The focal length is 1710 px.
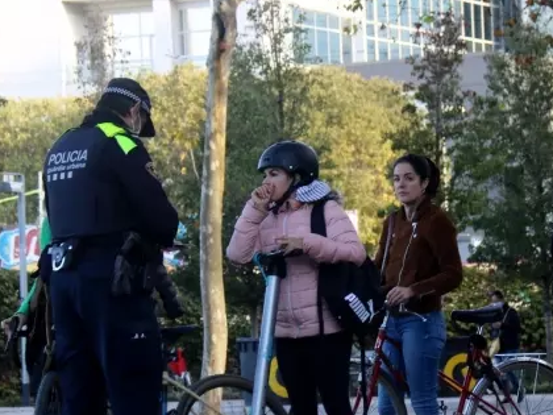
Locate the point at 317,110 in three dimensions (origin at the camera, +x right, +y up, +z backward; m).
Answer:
(1.35, 3.17, -55.69)

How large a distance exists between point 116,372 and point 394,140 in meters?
26.7

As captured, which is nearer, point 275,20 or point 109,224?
point 109,224

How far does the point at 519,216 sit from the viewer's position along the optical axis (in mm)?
32425

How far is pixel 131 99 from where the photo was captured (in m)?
7.72

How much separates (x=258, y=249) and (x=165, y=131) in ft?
164

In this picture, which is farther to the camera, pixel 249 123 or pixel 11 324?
pixel 249 123

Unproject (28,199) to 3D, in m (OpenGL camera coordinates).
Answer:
(-10.92, 0.35, -75.50)

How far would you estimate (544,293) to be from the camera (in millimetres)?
32994

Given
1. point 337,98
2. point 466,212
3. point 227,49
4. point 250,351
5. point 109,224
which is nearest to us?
point 109,224

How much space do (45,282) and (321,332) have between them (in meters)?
1.41

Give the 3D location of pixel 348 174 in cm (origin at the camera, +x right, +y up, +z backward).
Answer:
(251, 115, -5990)

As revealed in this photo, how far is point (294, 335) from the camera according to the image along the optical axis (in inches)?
330

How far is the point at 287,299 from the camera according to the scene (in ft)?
27.5

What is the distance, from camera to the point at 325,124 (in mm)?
60934

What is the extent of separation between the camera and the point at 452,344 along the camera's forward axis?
20804mm

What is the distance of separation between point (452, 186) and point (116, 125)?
2634cm

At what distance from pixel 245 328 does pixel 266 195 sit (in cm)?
2764

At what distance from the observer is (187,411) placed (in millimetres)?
8461

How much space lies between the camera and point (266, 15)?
34180mm

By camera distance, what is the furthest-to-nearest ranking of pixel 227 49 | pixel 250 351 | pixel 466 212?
pixel 466 212
pixel 250 351
pixel 227 49

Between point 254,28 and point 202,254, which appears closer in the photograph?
point 202,254

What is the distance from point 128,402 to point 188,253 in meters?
26.3
